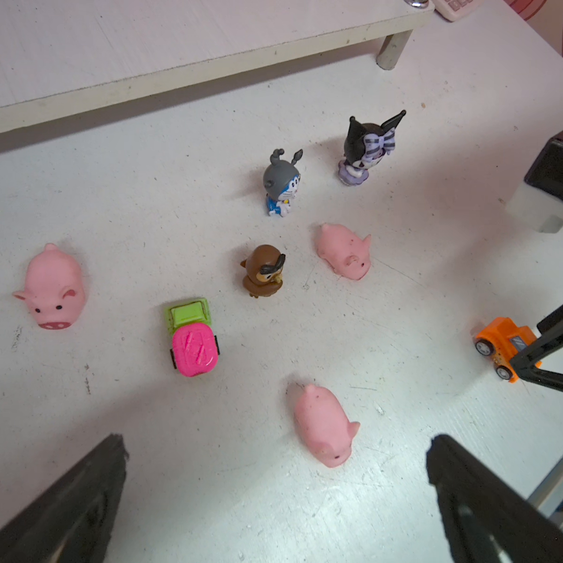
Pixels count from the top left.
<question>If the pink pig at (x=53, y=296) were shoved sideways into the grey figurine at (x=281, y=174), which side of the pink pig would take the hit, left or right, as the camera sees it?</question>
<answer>right</answer>
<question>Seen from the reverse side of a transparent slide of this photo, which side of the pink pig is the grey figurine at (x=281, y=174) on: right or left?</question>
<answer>left</answer>
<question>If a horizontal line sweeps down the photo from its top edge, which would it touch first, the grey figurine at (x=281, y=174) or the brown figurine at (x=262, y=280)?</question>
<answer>the grey figurine</answer>
